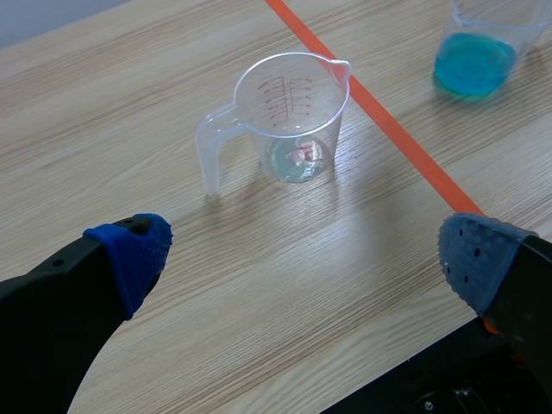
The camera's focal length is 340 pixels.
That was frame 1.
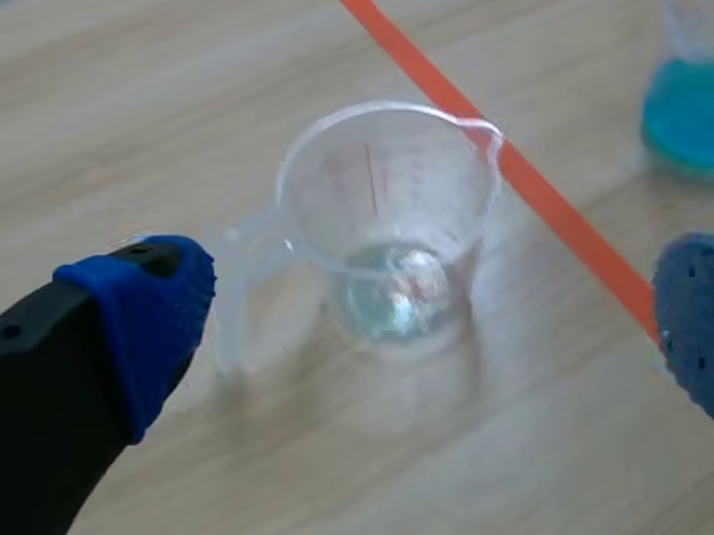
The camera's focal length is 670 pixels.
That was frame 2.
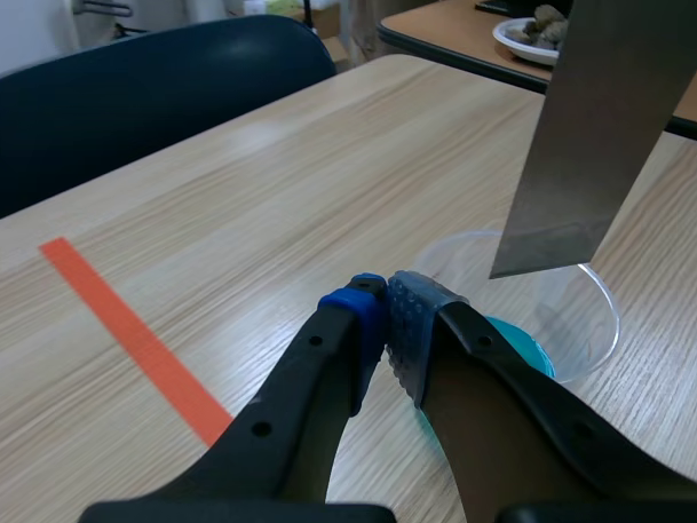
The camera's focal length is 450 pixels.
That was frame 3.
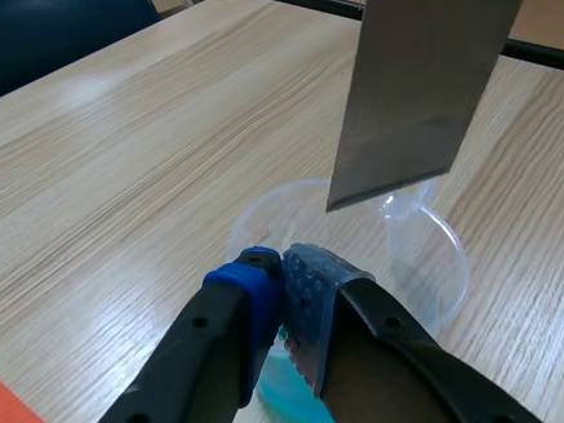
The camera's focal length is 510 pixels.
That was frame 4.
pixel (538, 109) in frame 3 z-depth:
526 millimetres
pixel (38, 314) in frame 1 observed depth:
63 millimetres
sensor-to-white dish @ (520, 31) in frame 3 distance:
682 millimetres
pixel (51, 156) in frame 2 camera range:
418 millimetres
